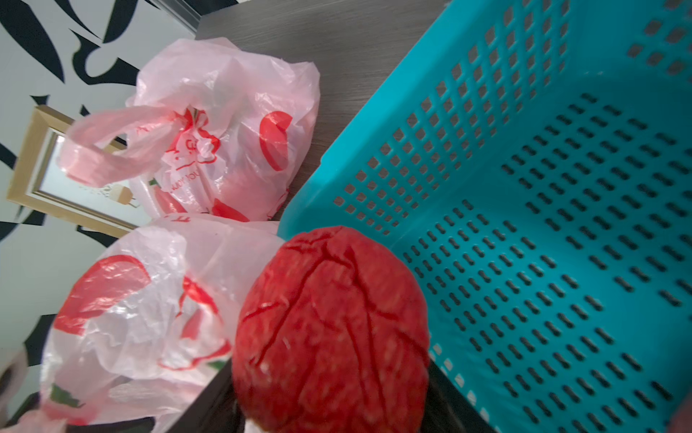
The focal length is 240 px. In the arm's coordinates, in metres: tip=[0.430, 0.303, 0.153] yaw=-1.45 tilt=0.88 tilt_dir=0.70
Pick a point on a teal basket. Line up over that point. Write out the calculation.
Teal basket: pixel (510, 163)
Going straight down, the gripper lands at: (422, 318)
Offset right in the picture: about 0.074 m
Offset up in the picture: about 0.108 m
Picture right, in the arm's axes = (cos(yaw), sin(yaw)) = (cos(-1.45), sin(-1.45)) = (0.121, -0.993)
Picture up, in the arm's axes = (-sin(yaw), cos(yaw)) = (0.993, 0.121)
Move = offset right * picture right + offset up * picture up = 0.074 * (0.121, -0.993) + 0.108 * (0.993, 0.121) = (0.116, -0.060) m
Target = tip + move = (0.430, 0.303) + (0.116, -0.060) = (0.546, 0.243) m
Distance to move = sqrt(0.116^2 + (-0.060)^2) = 0.131 m
Lined up already (within 0.02 m)? 0.131 >= 0.02, so no
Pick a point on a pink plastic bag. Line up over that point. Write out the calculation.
Pink plastic bag: pixel (217, 119)
Going straight down, the gripper lands at: (422, 318)
Offset right in the picture: about -0.124 m
Offset up in the picture: about 0.148 m
Picture right, in the arm's axes = (cos(yaw), sin(yaw)) = (cos(-1.45), sin(-1.45)) = (0.121, -0.993)
Picture up, in the arm's axes = (-sin(yaw), cos(yaw)) = (0.993, 0.121)
Move = offset right * picture right + offset up * picture up = -0.124 * (0.121, -0.993) + 0.148 * (0.993, 0.121) = (0.132, 0.141) m
Target = tip + move = (0.430, 0.303) + (0.132, 0.141) = (0.562, 0.444) m
Distance to move = sqrt(0.132^2 + 0.141^2) = 0.193 m
Lined up already (within 0.02 m)? 0.193 >= 0.02, so no
